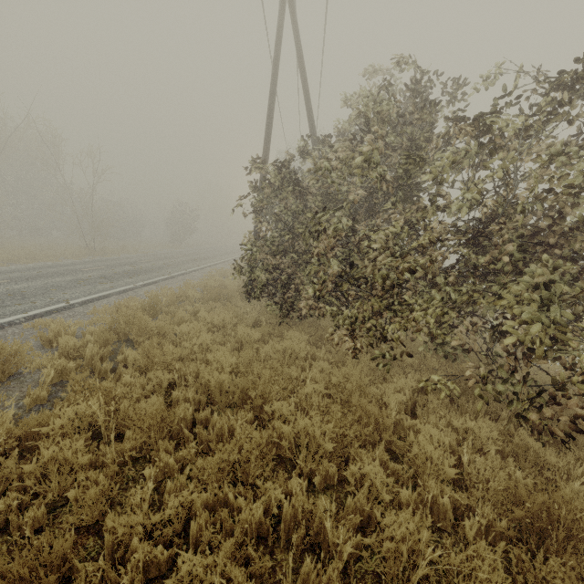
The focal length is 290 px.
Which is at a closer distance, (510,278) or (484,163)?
(484,163)

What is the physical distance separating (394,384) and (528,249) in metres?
2.97

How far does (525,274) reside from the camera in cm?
395

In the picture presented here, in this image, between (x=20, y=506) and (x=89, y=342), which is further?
(x=89, y=342)

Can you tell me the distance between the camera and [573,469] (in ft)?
11.8

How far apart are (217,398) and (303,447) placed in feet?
5.48

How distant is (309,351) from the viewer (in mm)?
6367

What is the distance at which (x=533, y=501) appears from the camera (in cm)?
262

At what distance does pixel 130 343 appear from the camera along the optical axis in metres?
6.47

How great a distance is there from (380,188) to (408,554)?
18.1ft

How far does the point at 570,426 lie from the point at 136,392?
19.2 ft

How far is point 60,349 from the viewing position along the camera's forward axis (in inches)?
205

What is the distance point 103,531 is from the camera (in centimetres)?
261

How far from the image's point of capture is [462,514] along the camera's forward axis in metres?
3.01

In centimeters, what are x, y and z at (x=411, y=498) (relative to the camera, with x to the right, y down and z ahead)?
(123, 213, 300)

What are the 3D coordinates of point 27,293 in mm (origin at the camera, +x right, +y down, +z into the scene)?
(-8199, 42, 9062)

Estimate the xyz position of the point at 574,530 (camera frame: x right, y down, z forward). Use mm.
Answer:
(2225, 1880, 2301)

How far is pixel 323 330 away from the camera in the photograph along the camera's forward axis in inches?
311

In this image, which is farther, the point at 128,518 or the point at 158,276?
the point at 158,276

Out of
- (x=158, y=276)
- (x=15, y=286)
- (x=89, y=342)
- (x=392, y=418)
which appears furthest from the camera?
(x=158, y=276)

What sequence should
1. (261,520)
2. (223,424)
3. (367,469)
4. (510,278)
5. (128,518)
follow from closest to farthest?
(128,518) < (261,520) < (367,469) < (223,424) < (510,278)

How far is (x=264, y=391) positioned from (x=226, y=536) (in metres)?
1.95

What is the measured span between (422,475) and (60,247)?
99.7 ft
